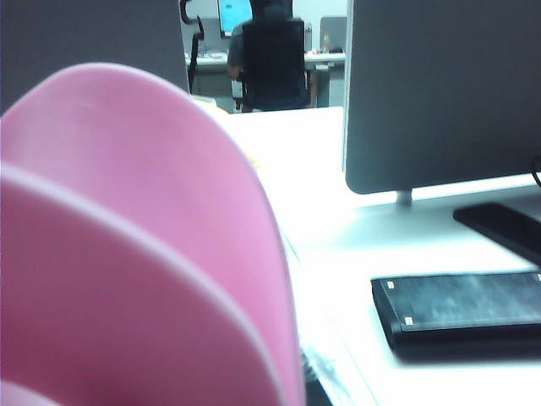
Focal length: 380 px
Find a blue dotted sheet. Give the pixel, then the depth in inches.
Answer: no blue dotted sheet in this image
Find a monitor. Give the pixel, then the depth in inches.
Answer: [439, 94], 20.1 inches
